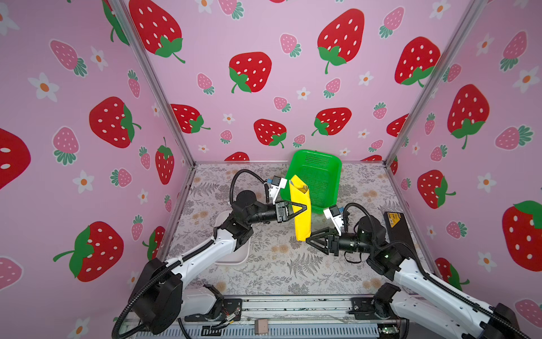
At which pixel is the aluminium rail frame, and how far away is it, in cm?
(281, 316), 74.0 cm
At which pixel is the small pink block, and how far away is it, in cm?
(260, 326), 70.1 cm
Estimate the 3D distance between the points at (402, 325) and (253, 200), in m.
0.691
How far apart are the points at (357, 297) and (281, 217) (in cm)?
49.0
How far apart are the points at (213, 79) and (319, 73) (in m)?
0.467
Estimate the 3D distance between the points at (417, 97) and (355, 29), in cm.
44.4
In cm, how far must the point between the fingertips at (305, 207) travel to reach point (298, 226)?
6.4
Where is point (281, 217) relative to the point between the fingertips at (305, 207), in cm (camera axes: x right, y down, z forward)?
-7.7, 2.3, -5.8
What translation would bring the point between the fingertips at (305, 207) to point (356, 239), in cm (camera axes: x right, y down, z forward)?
15.0, 9.0, -4.9
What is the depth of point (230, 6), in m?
0.721
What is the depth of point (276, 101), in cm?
99.4
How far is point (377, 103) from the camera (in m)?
1.011
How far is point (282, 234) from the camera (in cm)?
95.1
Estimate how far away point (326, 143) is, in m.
1.182
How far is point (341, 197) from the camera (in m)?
1.086
